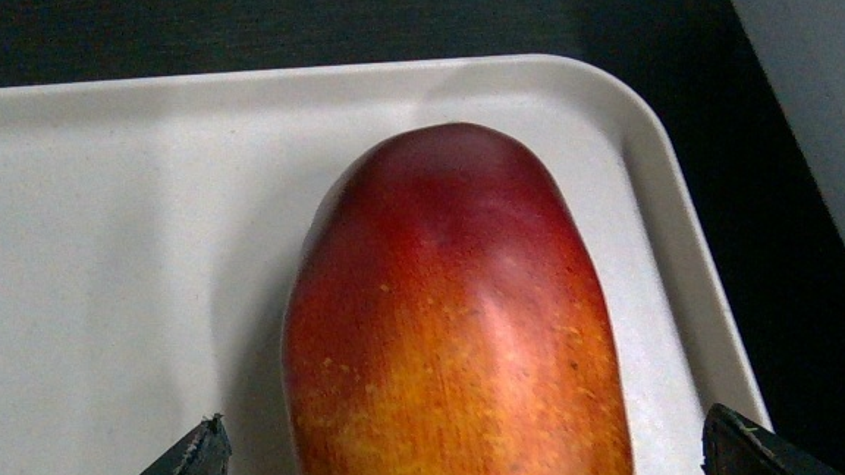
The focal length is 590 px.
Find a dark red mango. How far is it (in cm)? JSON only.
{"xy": [455, 370], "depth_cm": 8.4}
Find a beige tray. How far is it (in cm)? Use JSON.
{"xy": [75, 222], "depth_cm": 15.1}
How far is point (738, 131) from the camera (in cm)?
17.3
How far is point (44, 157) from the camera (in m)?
0.157
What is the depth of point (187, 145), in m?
0.160
